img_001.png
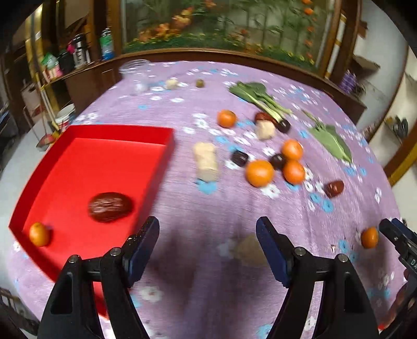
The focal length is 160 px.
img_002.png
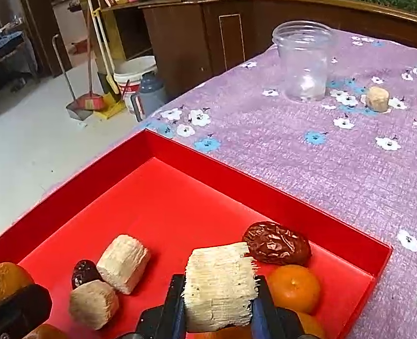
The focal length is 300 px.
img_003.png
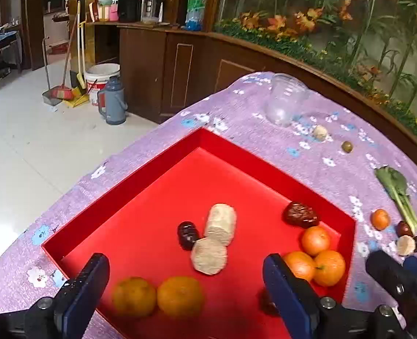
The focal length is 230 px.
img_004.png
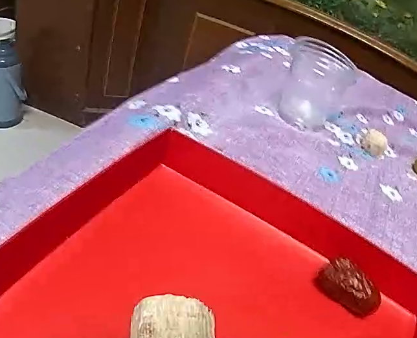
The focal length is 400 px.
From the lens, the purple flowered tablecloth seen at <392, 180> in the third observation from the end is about 23.3 cm away.
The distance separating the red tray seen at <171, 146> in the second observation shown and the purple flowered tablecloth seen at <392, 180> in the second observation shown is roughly 20.0 cm.
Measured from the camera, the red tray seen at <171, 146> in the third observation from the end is 26.5 cm away.
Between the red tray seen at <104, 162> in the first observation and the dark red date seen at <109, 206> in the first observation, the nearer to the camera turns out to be the dark red date.
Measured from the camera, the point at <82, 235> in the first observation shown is 13.9 cm away.
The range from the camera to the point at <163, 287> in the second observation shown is 18.9 cm.
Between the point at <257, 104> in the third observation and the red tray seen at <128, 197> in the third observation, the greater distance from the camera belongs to the point at <257, 104> in the third observation.
